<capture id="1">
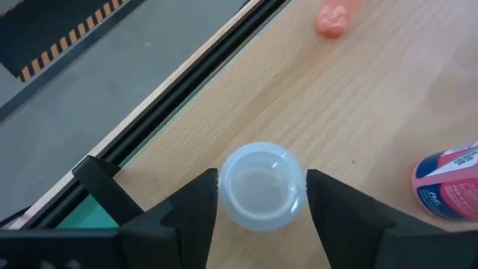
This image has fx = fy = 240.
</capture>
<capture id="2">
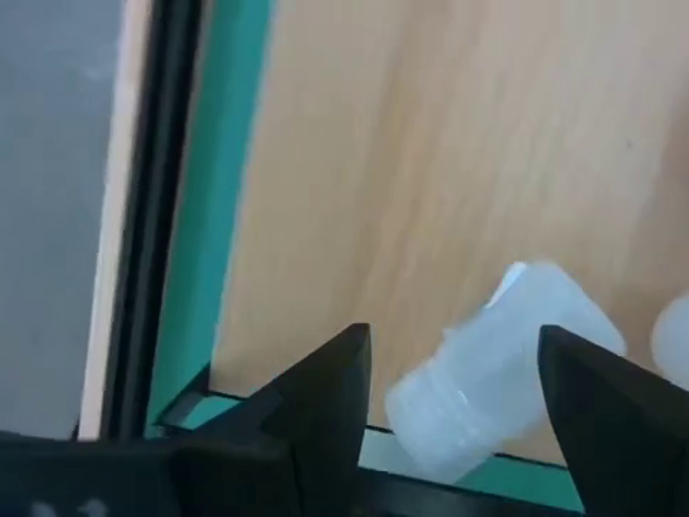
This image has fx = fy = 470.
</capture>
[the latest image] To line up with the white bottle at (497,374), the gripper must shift right.
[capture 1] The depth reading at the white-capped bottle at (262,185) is 11.4 cm.
